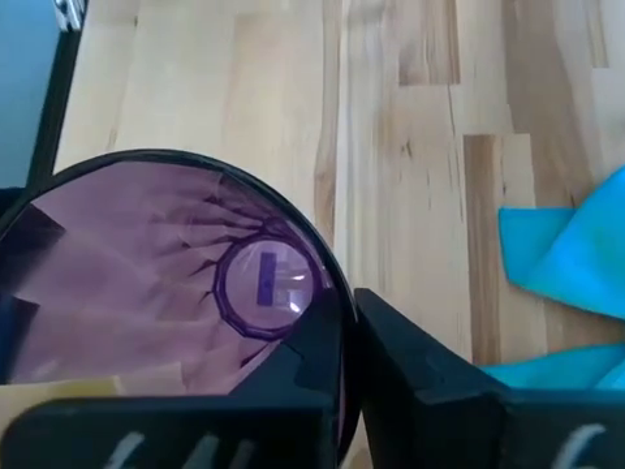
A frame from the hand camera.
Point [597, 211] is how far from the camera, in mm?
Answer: 248 mm
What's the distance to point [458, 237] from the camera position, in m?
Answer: 0.279 m
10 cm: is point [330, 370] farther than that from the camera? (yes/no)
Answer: No
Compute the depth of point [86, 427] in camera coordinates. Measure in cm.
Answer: 3.5 cm
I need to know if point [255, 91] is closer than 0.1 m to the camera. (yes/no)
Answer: No
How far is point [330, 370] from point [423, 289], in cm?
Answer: 22.0 cm
